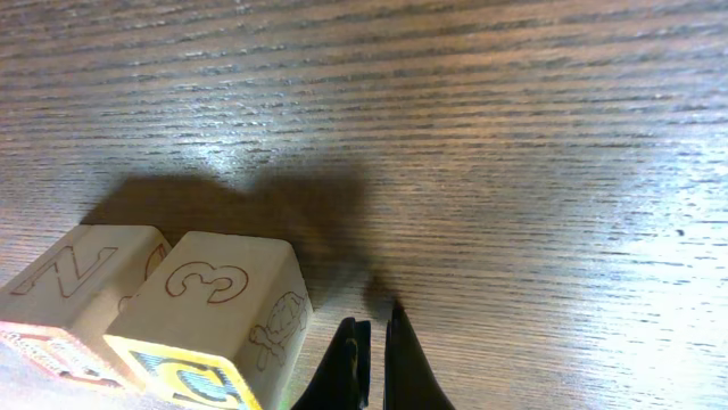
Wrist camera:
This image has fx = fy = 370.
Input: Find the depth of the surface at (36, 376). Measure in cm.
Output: 22 centimetres
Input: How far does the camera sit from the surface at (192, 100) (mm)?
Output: 68 millimetres
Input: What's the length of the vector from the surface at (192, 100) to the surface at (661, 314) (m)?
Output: 0.10 metres
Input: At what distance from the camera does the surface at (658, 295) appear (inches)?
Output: 3 inches
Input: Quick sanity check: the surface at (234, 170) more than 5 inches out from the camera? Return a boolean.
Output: false
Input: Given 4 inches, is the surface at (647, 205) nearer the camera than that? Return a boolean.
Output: true
